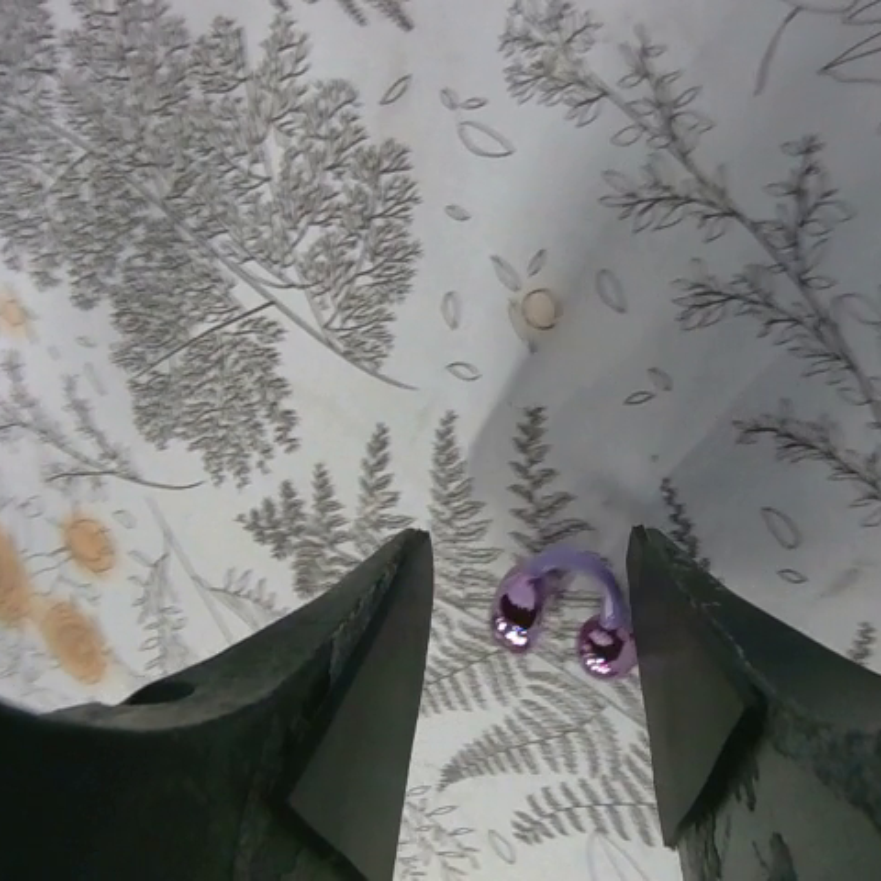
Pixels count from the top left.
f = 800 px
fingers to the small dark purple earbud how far Approx. 28 mm.
